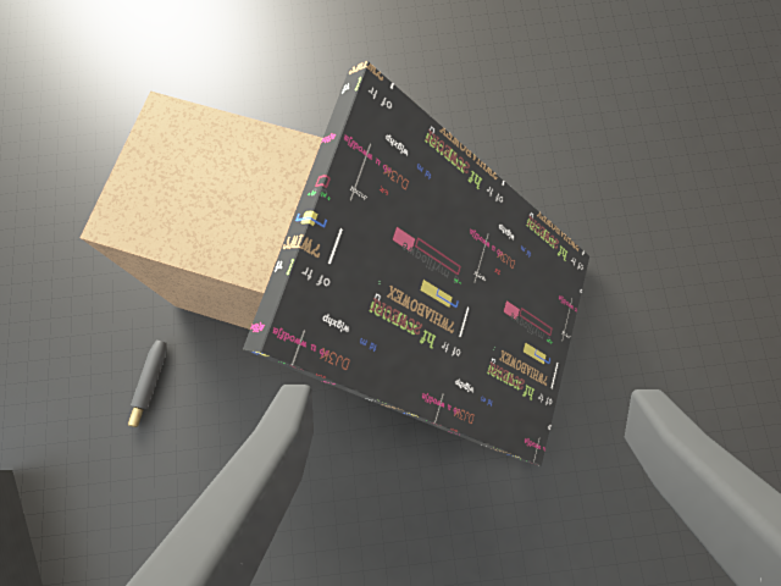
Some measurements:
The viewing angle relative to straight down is 16 degrees.
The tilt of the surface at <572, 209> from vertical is 90 degrees.
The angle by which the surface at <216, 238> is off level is 0 degrees.
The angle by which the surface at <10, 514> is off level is 90 degrees.
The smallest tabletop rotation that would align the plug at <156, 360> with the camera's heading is 14 degrees.
